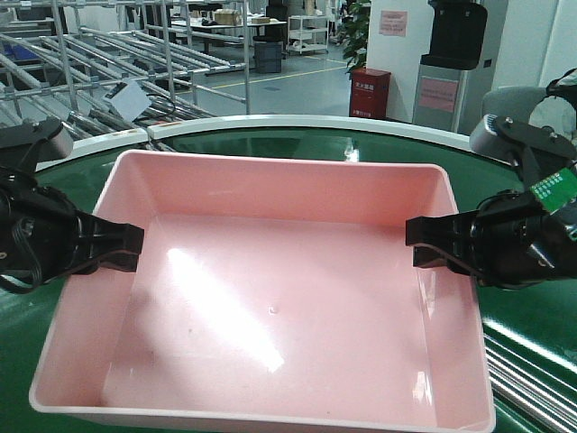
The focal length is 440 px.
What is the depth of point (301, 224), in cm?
50.9
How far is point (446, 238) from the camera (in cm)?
32.9
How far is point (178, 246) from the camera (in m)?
0.489
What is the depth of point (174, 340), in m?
0.432
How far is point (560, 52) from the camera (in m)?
2.857
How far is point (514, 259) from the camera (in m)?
0.312
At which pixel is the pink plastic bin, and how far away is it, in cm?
(267, 292), 45.9 cm
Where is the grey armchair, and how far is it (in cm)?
(517, 103), 209.5 cm
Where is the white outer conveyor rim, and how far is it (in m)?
(441, 133), 1.596 m
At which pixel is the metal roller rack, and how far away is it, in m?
(71, 71), 2.197 m
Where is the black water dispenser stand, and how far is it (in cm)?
(440, 83), 327.9 cm
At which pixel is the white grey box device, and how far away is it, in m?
(127, 96), 1.993 m
